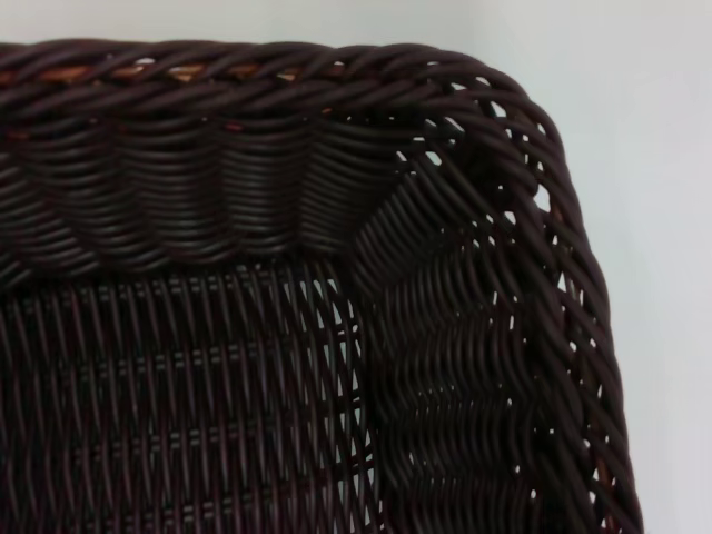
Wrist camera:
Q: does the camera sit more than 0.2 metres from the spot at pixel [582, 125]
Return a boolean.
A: True
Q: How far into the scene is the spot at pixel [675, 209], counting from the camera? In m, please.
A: That's 0.348 metres.
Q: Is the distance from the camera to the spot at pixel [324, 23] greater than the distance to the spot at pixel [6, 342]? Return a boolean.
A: True
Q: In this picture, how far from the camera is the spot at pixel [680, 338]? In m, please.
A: Depth: 0.334 metres.
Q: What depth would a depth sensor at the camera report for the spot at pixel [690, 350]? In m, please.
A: About 0.335 metres.
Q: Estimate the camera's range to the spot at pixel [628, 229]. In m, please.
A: Looks like 0.337 metres.
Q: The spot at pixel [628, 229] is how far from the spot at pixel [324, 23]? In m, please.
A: Close to 0.179 metres.
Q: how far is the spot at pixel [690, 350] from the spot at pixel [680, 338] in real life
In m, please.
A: Somewhere around 0.008 metres.
